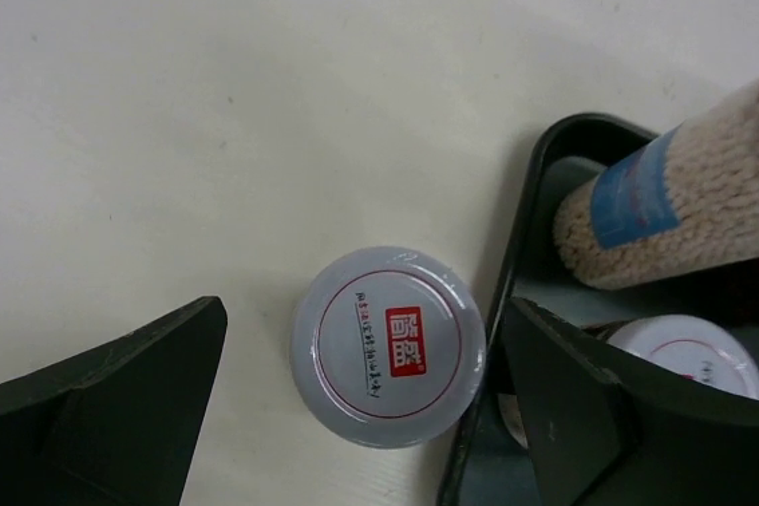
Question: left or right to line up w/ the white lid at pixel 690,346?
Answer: Right

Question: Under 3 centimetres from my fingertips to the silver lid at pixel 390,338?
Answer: Yes

